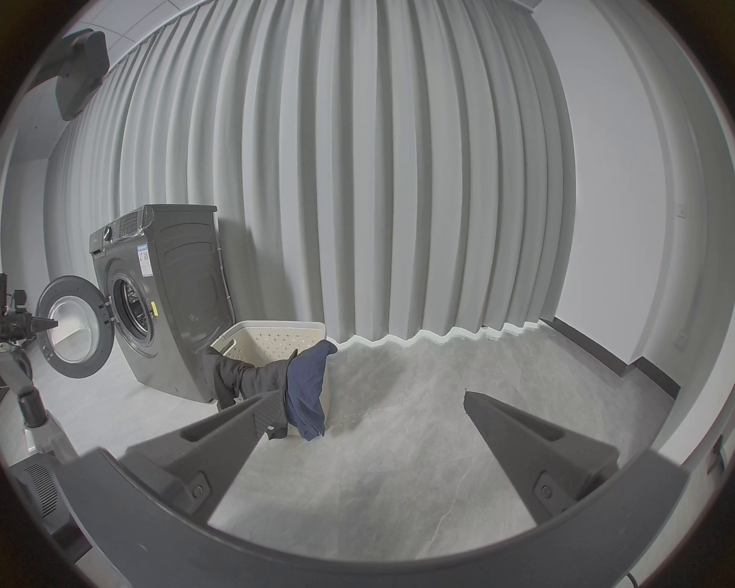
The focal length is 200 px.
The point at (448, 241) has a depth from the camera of 1011 millimeters.
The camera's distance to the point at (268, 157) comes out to 844 millimeters.
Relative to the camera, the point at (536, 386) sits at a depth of 737 millimeters.
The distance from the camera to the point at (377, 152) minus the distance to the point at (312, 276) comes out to -217 millimeters.
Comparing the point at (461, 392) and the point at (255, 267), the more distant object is the point at (255, 267).
